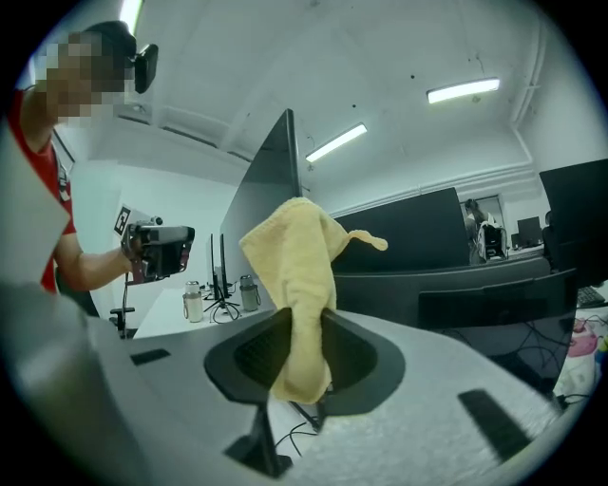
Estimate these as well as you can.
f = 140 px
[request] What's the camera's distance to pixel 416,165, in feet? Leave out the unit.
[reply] 7.7
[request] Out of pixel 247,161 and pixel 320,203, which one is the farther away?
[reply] pixel 320,203
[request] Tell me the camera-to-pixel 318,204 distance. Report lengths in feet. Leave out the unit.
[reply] 13.9
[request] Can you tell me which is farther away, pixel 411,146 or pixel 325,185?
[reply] pixel 325,185
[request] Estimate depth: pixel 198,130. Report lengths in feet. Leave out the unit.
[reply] 6.9
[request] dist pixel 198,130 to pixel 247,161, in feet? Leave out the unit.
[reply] 4.3
